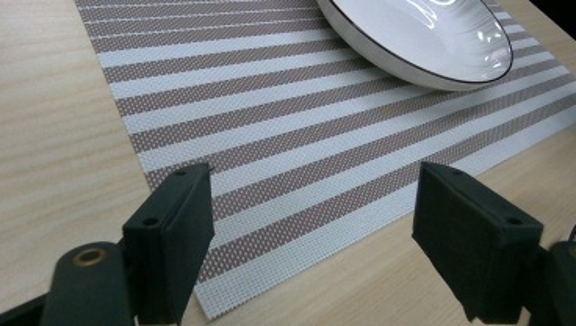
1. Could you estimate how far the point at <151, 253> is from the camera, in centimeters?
Roughly 6.8 cm from the viewpoint.
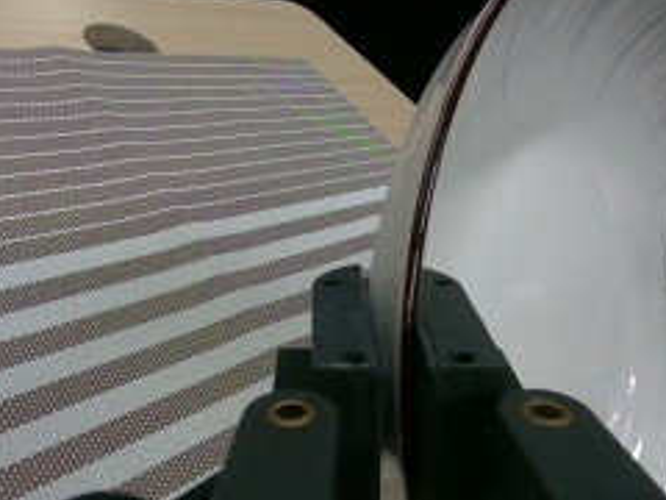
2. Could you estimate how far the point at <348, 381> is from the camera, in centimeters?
Roughly 7.7 cm from the viewpoint.
